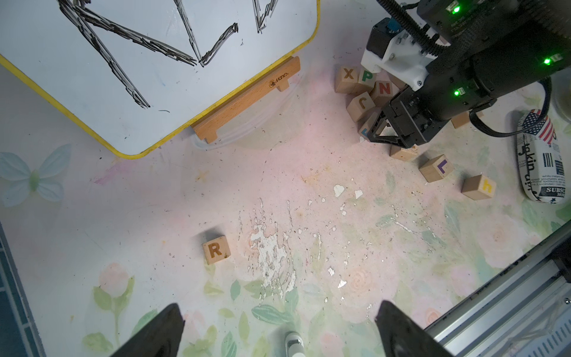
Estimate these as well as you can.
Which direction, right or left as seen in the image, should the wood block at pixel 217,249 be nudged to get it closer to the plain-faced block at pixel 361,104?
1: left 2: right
2: right
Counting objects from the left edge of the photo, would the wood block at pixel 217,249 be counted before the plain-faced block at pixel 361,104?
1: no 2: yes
2: yes
